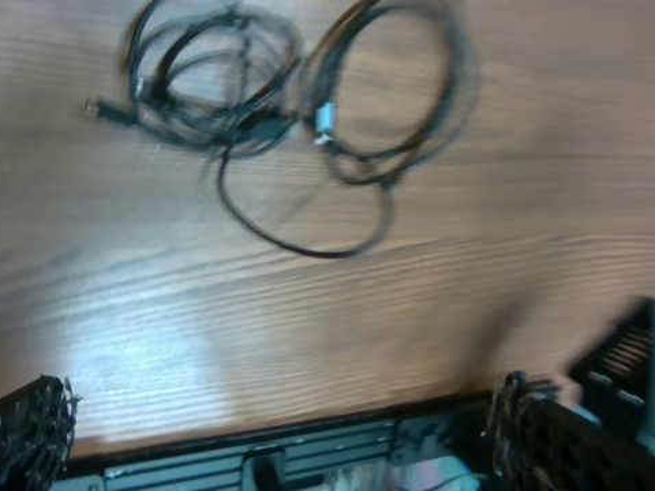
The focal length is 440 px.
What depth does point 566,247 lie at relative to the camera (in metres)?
0.529

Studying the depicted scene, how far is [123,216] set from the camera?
0.328 metres

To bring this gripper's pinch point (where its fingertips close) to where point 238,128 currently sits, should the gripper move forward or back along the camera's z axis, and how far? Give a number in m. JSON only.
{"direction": "forward", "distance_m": 0.243}

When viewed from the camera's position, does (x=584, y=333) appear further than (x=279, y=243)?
Yes

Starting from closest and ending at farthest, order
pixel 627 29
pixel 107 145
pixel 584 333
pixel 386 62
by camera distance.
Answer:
pixel 107 145, pixel 386 62, pixel 627 29, pixel 584 333

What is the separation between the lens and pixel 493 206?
465mm

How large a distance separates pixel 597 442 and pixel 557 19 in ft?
1.459

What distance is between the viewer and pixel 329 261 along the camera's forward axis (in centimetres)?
41.4

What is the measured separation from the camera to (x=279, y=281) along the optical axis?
0.402m

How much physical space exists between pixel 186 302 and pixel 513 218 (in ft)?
1.124

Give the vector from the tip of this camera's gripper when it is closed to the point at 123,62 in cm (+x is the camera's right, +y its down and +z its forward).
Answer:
(-13.0, -16.0, 19.6)

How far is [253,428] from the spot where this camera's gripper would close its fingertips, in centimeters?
39.6

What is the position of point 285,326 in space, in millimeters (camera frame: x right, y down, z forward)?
(-40, 77, 422)

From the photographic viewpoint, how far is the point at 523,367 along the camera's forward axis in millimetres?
582

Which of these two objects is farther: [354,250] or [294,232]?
[354,250]

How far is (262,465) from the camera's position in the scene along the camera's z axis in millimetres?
442

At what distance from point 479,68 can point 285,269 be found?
246mm

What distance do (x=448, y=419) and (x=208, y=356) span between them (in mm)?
290

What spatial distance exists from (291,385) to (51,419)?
38.1 centimetres

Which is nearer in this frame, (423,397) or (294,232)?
(294,232)

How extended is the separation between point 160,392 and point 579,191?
480 millimetres

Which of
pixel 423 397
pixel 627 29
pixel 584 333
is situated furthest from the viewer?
pixel 584 333

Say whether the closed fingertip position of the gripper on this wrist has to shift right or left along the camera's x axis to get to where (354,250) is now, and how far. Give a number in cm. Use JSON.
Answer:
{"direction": "right", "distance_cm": 3.4}

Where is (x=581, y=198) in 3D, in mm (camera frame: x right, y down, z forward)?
(277, -52, 510)

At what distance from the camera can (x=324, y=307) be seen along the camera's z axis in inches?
16.96

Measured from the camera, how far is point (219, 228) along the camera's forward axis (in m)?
0.361

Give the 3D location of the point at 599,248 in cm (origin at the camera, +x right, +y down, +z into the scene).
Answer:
(32.0, 0.4, 55.2)
